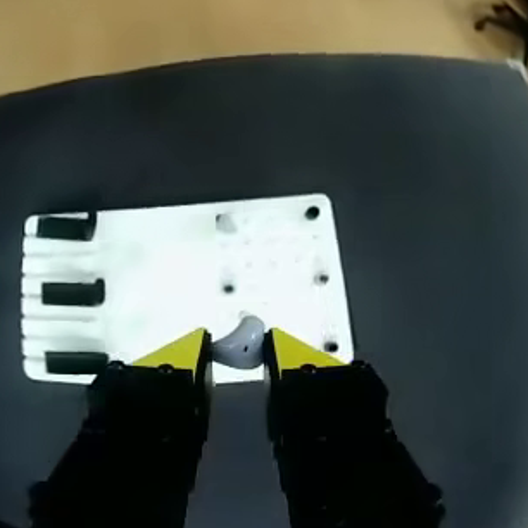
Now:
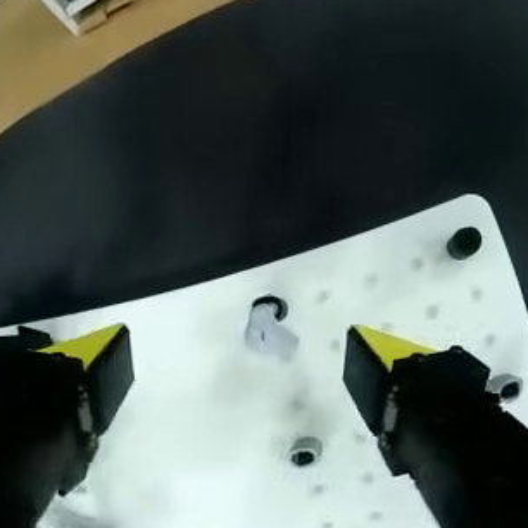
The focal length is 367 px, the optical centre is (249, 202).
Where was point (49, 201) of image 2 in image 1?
[94, 142]
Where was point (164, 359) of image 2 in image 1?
[163, 237]
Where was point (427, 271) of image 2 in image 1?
[293, 222]
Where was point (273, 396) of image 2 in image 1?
[215, 261]
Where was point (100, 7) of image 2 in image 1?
out of view
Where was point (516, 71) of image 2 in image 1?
[371, 145]
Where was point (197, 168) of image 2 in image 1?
[195, 149]
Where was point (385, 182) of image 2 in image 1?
[284, 180]
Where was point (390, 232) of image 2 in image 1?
[281, 201]
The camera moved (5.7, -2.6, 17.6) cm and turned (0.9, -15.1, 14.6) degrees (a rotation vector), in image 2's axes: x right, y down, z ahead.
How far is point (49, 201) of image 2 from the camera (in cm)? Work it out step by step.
Same point in image 1: (94, 142)
Lens distortion: too large to triangulate
Depth ≈ 21.5 cm
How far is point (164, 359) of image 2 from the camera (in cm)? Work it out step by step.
Same point in image 1: (163, 237)
Lens distortion: too large to triangulate
Depth ≈ 14.9 cm
